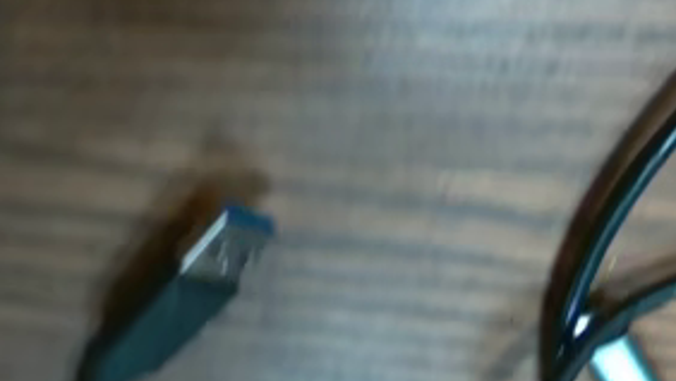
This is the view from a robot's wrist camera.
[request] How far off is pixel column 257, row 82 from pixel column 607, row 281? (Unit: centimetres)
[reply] 7.7 cm
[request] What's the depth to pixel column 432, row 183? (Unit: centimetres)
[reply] 14.0 cm
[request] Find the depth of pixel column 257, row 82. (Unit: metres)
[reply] 0.133 m
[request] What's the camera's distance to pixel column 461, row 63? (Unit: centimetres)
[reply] 13.3 cm
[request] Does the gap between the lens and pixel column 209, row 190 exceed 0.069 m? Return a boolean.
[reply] True
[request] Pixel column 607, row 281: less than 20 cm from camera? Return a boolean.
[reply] True
